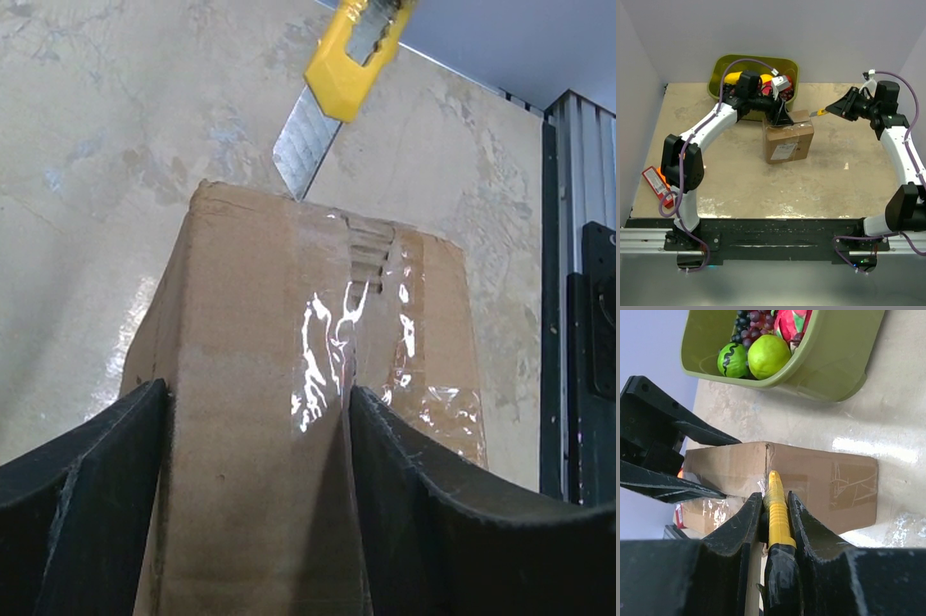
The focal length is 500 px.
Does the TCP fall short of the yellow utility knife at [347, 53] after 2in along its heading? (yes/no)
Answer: yes
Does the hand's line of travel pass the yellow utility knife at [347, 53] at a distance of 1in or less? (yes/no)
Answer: no
